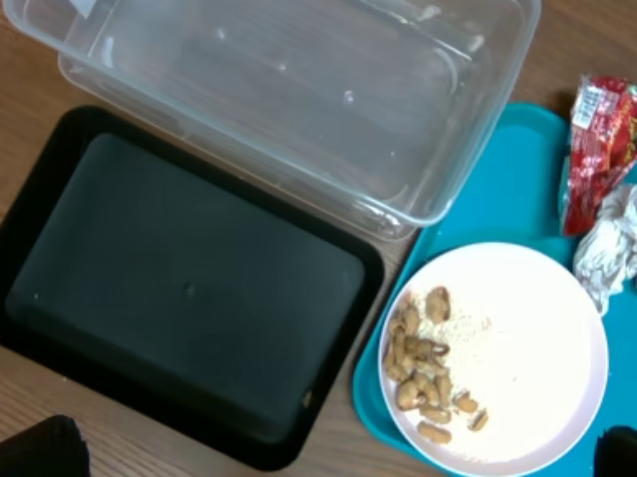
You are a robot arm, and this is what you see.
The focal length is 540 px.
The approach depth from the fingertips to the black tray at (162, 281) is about 31 cm.
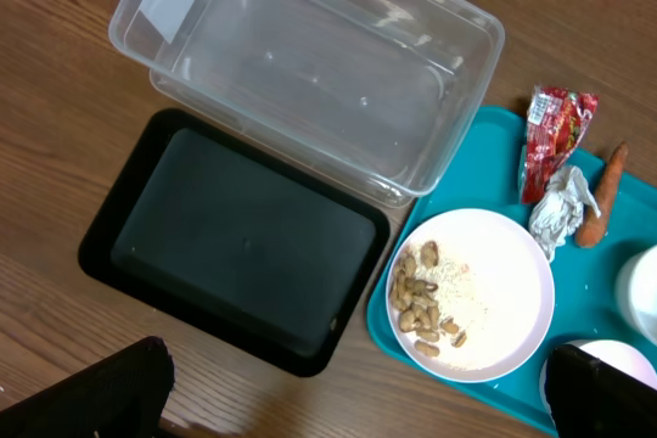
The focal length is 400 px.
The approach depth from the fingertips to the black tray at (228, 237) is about 31 cm.
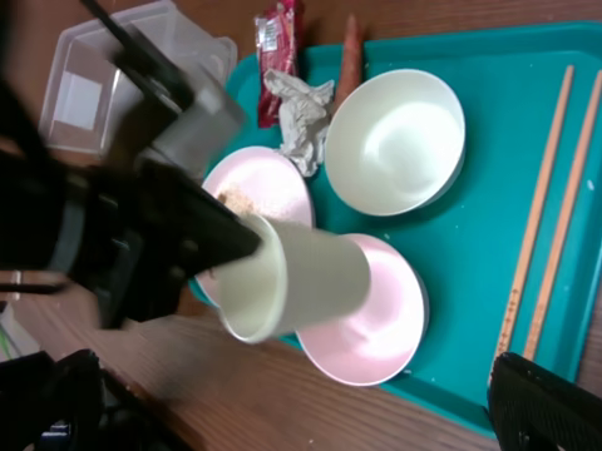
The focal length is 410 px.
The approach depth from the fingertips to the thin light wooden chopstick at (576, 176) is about 20 cm.
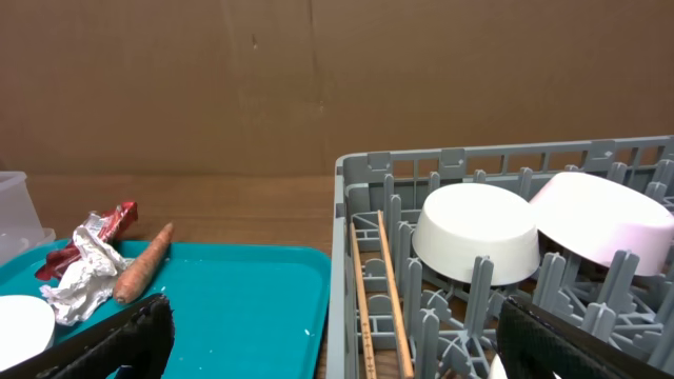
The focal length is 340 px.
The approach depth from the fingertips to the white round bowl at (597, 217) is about 18 cm.
